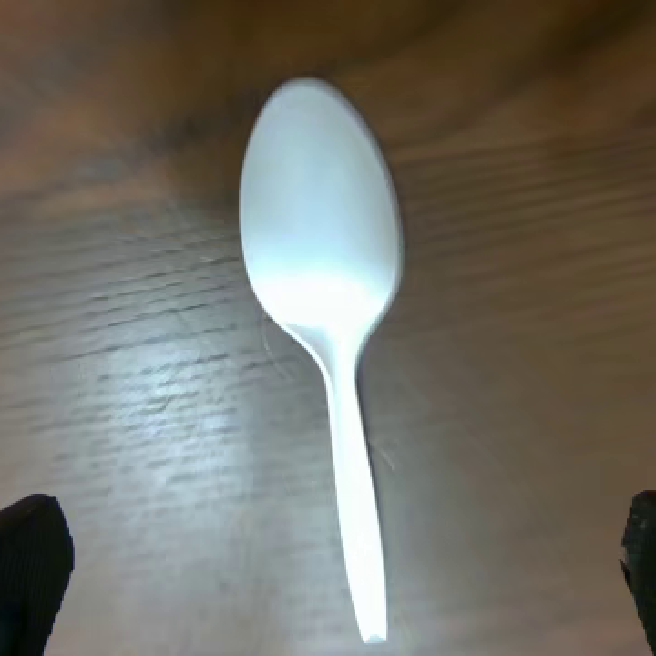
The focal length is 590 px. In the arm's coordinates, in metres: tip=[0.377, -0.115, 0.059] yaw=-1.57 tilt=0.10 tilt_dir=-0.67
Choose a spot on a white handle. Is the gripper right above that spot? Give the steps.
White handle: pixel (350, 452)
Spot straight below the gripper: (320, 367)
Error right in the picture ≈ 0.008 m
Error up in the picture ≈ -0.027 m
Picture right, in the arm's axes = (cos(yaw), sin(yaw)) = (cos(-1.57), sin(-1.57)) = (0.001, -1.000)
Picture up, in the arm's axes = (-sin(yaw), cos(yaw)) = (1.000, 0.001)
Move = error right × picture right + error up × picture up = 0.008 × (0.001, -1.000) + (-0.027) × (1.000, 0.001) = (-0.027, -0.008) m
Target = tip + move = (0.377, -0.115) + (-0.027, -0.008) = (0.350, -0.123) m
Length of the move = √((-0.027)² + (-0.008)²) = 0.028 m
Lined up (within 0.02 m)? 0.028 ≥ 0.02, so no
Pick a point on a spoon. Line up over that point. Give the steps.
Spoon: pixel (317, 203)
Spot straight below the gripper: (320, 367)
Error right in the picture ≈ -0.001 m
Error up in the picture ≈ 0.044 m
Picture right, in the arm's axes = (cos(yaw), sin(yaw)) = (cos(-1.57), sin(-1.57)) = (0.001, -1.000)
Picture up, in the arm's axes = (-sin(yaw), cos(yaw)) = (1.000, 0.001)
Move = error right × picture right + error up × picture up = -0.001 × (0.001, -1.000) + 0.044 × (1.000, 0.001) = (0.044, 0.001) m
Target = tip + move = (0.377, -0.115) + (0.044, 0.001) = (0.421, -0.114) m
Length of the move = √(0.044² + 0.001²) = 0.044 m
Lined up before the move (within 0.02 m)? 0.044 ≥ 0.02, so no
